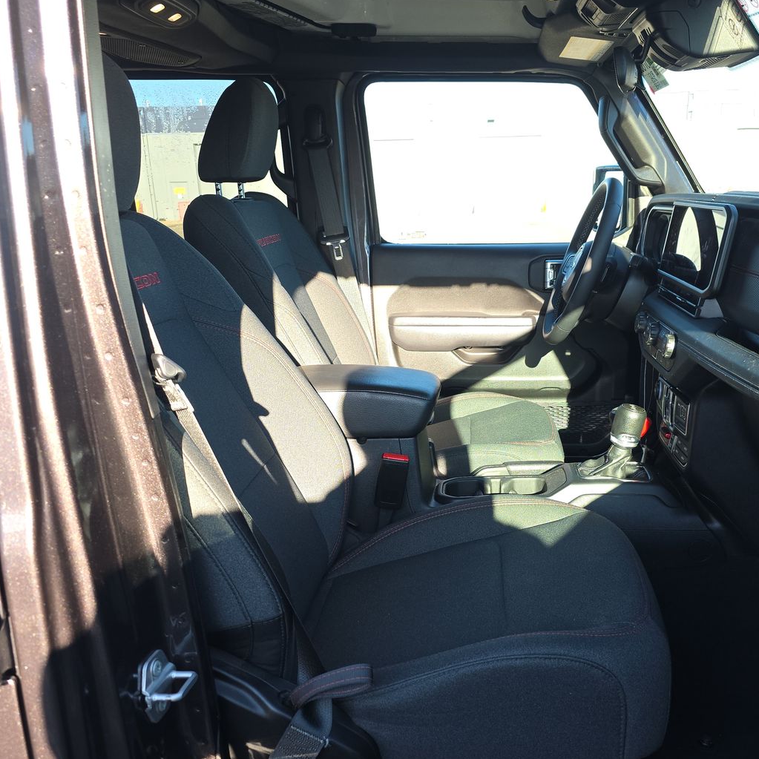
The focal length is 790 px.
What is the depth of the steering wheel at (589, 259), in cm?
176.2
